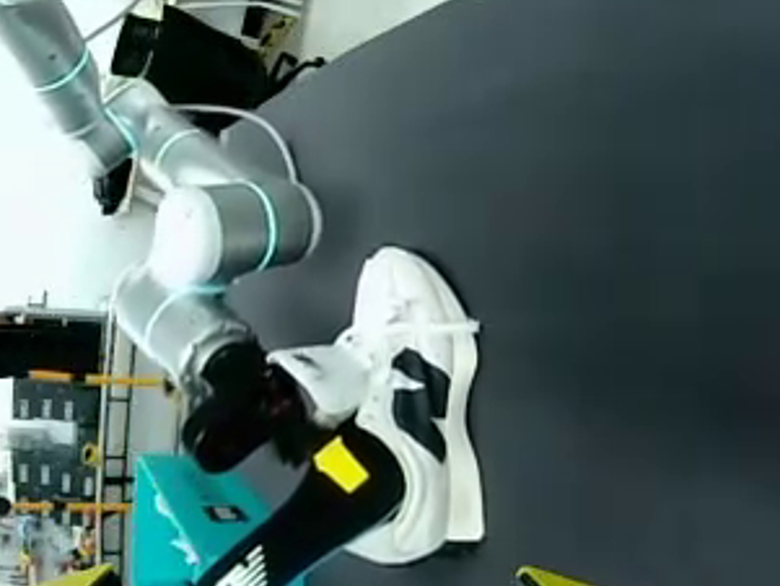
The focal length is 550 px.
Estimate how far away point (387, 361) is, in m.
0.486
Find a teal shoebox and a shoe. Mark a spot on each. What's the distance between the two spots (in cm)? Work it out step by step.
Teal shoebox: pixel (195, 514), depth ~ 74.7 cm
Shoe: pixel (413, 343), depth ~ 47.8 cm
Difference in the image plane ~ 34.4 cm
Depth difference = 74.7 - 47.8 = 26.9 cm
Distance = sqrt(difference in the image plane**2 + depth difference**2) = sqrt(34.4**2 + 26.9**2) = 43.7 cm
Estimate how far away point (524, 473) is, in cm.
41.0
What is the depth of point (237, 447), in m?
0.487
